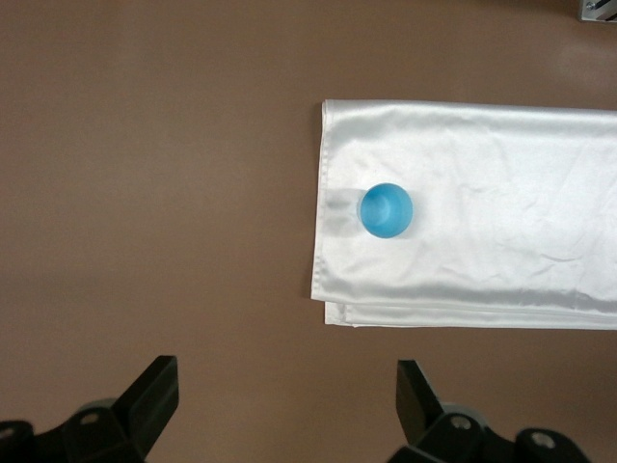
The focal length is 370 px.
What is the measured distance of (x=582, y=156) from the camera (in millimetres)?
593

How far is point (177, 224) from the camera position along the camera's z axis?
59.1cm

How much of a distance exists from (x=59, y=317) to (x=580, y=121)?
2.925ft

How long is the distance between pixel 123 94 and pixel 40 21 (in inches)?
6.19

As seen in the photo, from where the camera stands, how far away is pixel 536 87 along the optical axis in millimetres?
586

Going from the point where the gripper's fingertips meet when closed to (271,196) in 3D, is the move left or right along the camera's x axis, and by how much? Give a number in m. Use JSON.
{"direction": "left", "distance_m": 0.053}

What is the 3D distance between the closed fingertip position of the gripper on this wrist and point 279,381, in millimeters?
490

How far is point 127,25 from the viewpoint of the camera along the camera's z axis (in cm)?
56.3

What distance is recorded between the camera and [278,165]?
587 mm

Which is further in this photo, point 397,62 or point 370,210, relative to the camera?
point 397,62

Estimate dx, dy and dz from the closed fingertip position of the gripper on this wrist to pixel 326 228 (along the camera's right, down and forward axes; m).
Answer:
(0.034, -0.074, 0.429)

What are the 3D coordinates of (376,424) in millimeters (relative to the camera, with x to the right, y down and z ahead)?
(110, 320, 628)

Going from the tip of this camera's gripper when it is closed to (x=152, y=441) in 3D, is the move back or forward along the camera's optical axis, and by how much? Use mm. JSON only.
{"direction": "back", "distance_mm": 39}

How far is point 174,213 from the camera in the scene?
589 mm

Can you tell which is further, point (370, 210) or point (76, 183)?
point (76, 183)

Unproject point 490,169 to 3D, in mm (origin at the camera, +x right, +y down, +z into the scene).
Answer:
(284, -105, 591)

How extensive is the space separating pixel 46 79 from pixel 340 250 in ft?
1.715

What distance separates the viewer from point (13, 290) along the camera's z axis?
59.4 cm

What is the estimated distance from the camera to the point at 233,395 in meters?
0.618

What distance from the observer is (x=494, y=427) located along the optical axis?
63.4 centimetres

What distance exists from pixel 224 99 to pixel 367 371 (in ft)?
1.622

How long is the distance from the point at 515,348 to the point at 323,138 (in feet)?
1.542

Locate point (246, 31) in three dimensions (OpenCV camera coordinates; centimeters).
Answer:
(-10.0, -31.3, 56.8)

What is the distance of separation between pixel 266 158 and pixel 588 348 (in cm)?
62.2

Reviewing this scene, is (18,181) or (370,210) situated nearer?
(370,210)
